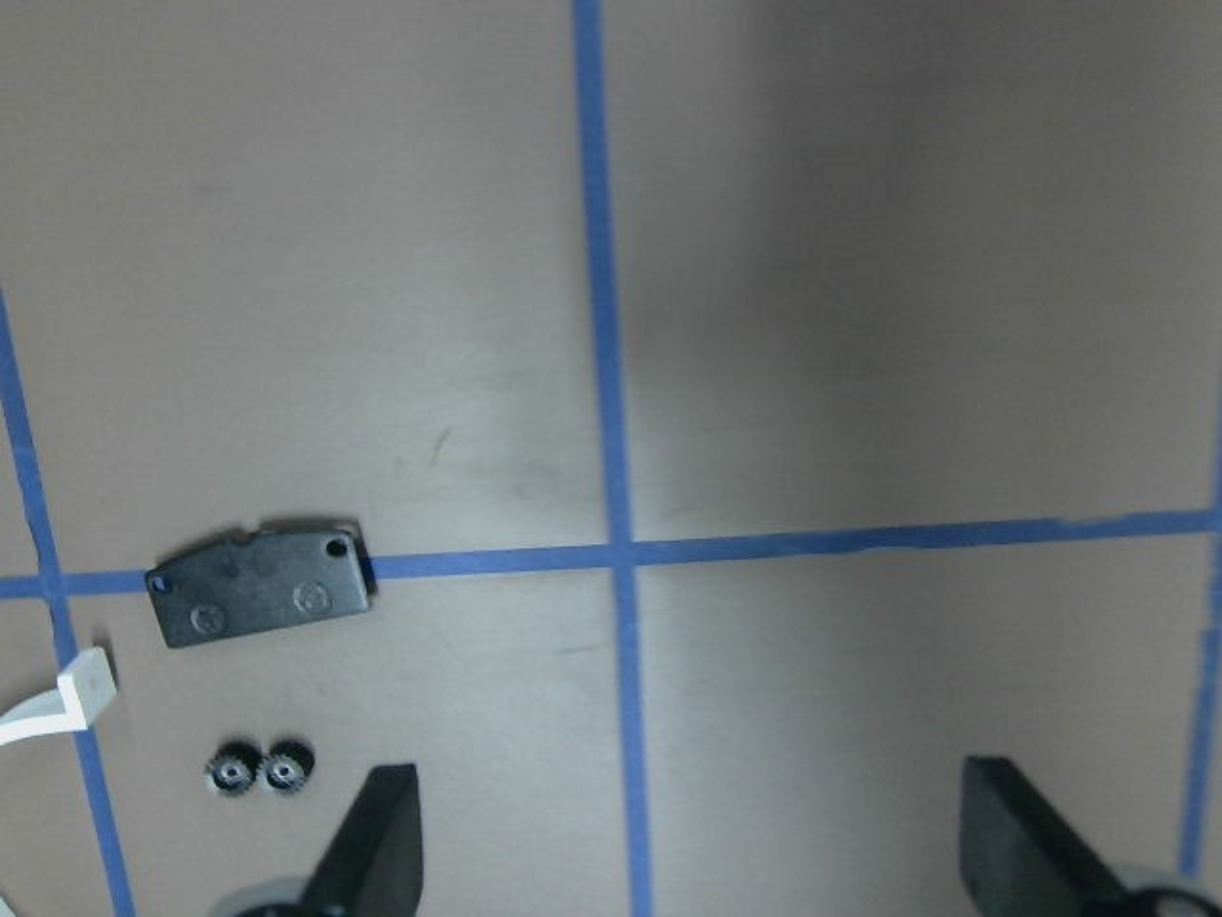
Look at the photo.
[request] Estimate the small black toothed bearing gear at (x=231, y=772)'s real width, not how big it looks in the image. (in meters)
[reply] 0.026
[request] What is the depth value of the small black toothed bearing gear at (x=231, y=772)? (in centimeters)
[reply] 39.5
